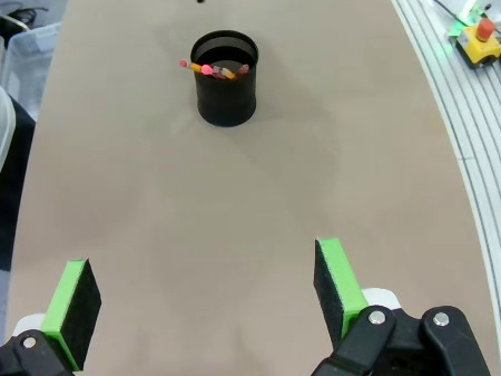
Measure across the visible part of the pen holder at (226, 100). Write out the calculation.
Physical size ≈ 12.5 cm
Opposite edges: (224, 30), (224, 126)
Apparent size = 126 − 30 = 96 px
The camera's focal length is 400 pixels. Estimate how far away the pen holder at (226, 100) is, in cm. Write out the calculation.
Depth = focal length × physical size ÷ apparent size = 400 × 12.5 ÷ 96 = 52.1 cm
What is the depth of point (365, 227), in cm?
45.3
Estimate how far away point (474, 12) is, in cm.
73.8
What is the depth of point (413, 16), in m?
0.801
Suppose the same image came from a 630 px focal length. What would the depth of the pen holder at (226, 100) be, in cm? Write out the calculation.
Depth = focal length × physical size ÷ apparent size = 630 × 12.5 ÷ 96 = 82.0 cm
